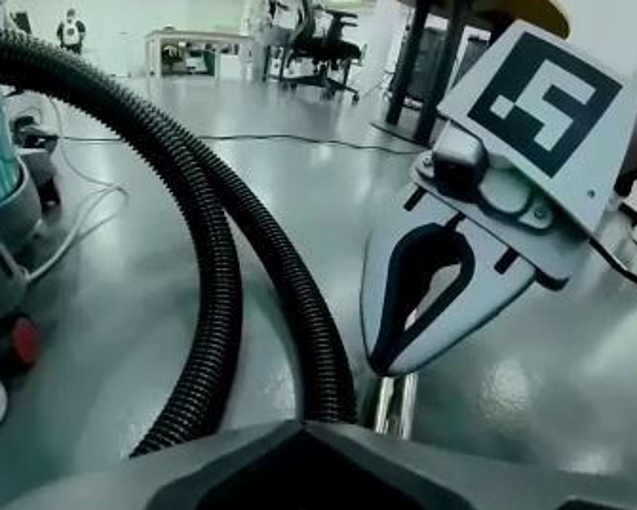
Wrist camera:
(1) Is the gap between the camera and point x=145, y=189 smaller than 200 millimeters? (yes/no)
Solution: no
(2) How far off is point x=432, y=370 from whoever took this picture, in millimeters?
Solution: 275 millimeters
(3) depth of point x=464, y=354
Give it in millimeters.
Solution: 300 millimeters
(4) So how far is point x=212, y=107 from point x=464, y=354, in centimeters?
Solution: 133 centimeters
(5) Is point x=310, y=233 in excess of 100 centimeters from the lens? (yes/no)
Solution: no
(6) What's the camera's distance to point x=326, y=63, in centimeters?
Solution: 224 centimeters
